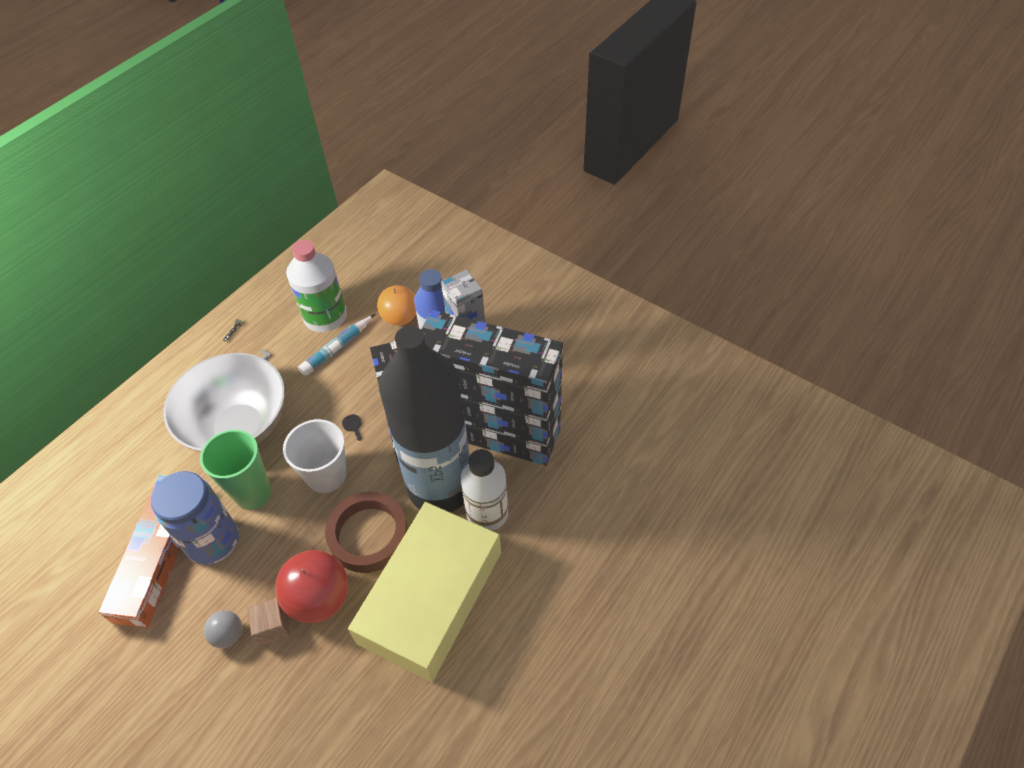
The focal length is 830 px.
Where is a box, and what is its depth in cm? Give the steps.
Pixel: (426, 591)
Edges: (388, 659), (462, 519)
Apparent span = √((462 - 388)² + (659 - 519)²) = 158 px
Physical span ≈ 18.1 cm
Distance from the camera = focal length · physical span / apparent span = 830 · 18.1 / 158 = 95.1 cm
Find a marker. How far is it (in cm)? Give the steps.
Pixel: (333, 346)
Edges: (301, 372), (375, 313)
Apparent span = √((375 - 301)² + (372 - 313)²) = 95 px
Physical span ≈ 14.5 cm
Distance from the camera = focal length · physical span / apparent span = 830 · 14.5 / 95 = 126.7 cm
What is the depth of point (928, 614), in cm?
97.3
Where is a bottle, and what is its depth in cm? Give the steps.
Pixel: (484, 490)
Edges: (463, 491), (506, 488)
Apparent span = √((506 - 463)² + (491 - 488)²) = 43 px
Physical span ≈ 5.1 cm
Distance from the camera = focal length · physical span / apparent span = 830 · 5.1 / 43 = 98.4 cm
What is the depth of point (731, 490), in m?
1.077
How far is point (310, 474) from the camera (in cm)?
103.2
